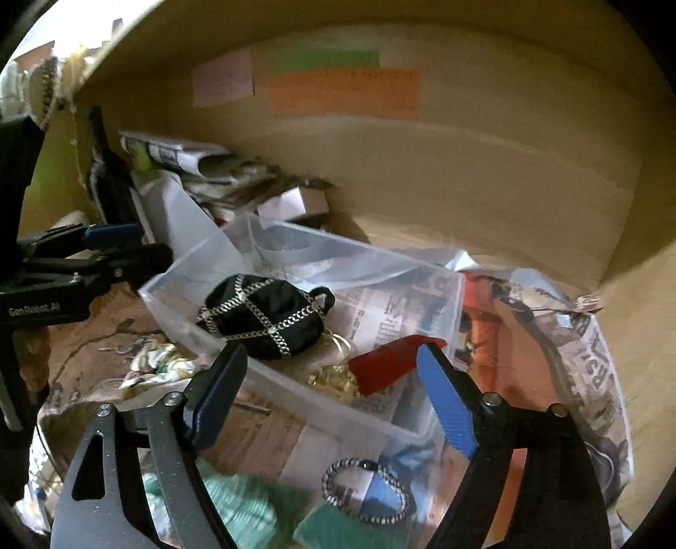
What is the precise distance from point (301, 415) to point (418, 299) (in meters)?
0.18

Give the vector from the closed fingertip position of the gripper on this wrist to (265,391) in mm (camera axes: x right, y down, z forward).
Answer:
(-50, 47, 48)

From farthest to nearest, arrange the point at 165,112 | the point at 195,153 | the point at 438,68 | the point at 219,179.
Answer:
the point at 165,112 → the point at 219,179 → the point at 195,153 → the point at 438,68

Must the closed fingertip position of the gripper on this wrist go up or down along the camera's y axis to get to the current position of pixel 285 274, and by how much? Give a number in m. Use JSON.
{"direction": "up", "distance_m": 0.043}

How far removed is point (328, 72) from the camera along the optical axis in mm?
249

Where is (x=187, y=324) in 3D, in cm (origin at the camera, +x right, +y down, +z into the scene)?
(-10.8, 3.4, 17.2)

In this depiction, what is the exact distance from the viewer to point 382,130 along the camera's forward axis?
10.77 inches

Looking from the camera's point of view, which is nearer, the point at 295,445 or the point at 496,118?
the point at 295,445

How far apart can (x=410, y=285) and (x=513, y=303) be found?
0.18m

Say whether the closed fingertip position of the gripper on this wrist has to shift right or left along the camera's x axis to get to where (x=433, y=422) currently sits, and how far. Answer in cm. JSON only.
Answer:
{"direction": "right", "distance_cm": 5.5}

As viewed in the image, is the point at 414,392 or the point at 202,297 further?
the point at 202,297

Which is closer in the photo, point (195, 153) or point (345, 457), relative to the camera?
point (345, 457)

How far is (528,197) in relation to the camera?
233 mm

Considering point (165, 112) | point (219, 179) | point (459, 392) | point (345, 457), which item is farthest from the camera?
point (165, 112)

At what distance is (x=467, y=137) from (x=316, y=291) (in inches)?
9.74

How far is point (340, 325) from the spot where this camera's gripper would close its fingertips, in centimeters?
14.0

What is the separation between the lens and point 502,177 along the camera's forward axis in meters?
0.24

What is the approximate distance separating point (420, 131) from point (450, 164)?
52mm

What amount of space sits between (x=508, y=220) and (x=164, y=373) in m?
0.41

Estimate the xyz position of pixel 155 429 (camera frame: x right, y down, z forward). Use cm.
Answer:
(-5.2, 4.4, 5.4)

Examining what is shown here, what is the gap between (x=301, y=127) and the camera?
312 mm

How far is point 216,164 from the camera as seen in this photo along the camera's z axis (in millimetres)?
305

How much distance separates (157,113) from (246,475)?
0.57 metres

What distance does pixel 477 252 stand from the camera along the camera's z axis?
0.31 m

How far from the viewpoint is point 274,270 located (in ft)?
1.08

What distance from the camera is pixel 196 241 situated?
308mm

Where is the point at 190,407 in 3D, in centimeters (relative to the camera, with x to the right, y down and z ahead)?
(-4.4, 4.0, 6.5)
